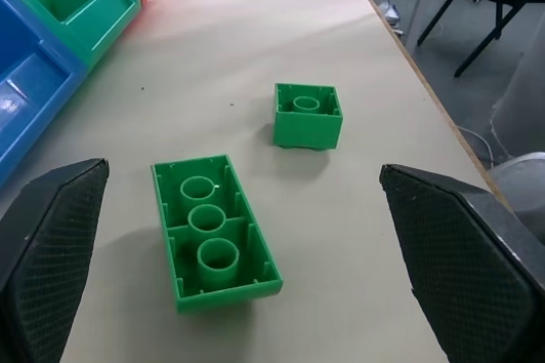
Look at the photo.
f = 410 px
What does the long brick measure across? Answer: roughly 2.9 centimeters
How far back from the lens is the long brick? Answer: roughly 12.6 centimeters
